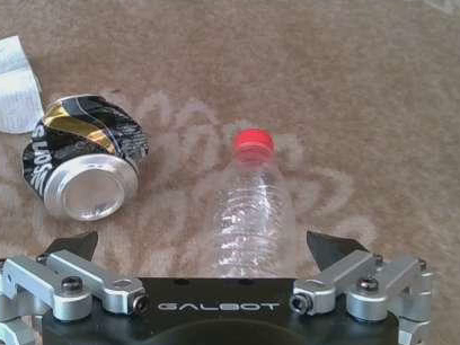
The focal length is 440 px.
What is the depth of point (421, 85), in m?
0.482
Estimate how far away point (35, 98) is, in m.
0.414
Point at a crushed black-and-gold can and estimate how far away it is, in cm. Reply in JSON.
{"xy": [86, 151], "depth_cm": 31.9}
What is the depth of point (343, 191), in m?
0.375
